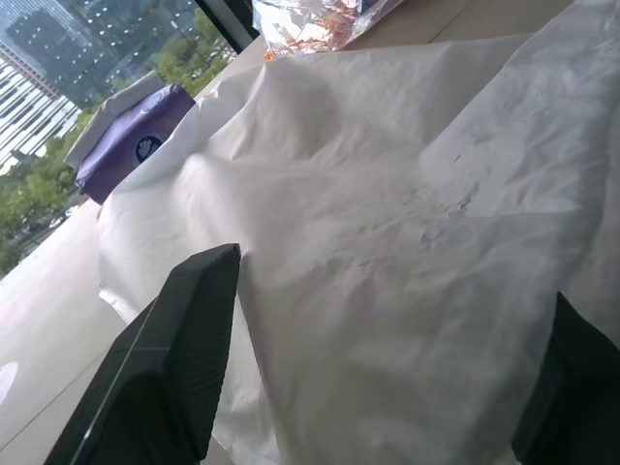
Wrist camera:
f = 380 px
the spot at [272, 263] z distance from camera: 0.10 m.
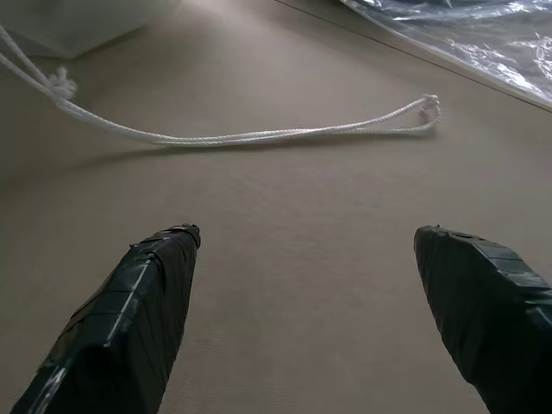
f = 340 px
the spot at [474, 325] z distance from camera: 0.07 m.
